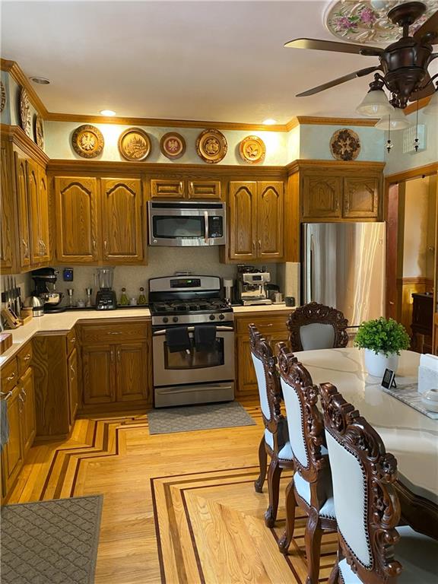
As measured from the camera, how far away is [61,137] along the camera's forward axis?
14.4 ft

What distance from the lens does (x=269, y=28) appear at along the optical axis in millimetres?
2660

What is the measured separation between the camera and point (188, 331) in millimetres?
4316

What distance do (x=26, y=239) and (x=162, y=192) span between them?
1.53 metres

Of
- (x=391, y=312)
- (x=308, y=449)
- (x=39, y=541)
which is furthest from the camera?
(x=391, y=312)

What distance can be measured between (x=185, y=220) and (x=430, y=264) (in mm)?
3367

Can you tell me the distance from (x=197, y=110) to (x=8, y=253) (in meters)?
2.20

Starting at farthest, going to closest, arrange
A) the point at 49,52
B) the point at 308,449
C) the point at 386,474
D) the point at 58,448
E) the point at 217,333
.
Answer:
the point at 217,333 → the point at 58,448 → the point at 49,52 → the point at 308,449 → the point at 386,474

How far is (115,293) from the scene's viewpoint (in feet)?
15.9

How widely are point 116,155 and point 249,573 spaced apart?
3768 mm

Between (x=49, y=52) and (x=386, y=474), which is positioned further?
(x=49, y=52)

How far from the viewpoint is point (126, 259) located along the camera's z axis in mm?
4547

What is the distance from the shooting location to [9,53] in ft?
9.79

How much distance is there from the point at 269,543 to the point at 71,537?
1.07 m

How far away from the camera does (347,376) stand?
2.55 meters

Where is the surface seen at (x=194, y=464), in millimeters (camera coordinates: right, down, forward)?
(-179, 1248, 3270)

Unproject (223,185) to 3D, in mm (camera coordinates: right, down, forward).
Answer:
(52, -1116, 4715)

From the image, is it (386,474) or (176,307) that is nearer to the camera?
(386,474)

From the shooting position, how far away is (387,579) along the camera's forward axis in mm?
1301

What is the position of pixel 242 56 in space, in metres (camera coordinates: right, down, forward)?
(0.16, -1.58, 3.04)

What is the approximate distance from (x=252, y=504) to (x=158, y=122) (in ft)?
11.8

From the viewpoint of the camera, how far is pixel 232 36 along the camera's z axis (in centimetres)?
275

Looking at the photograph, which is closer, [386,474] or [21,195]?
[386,474]
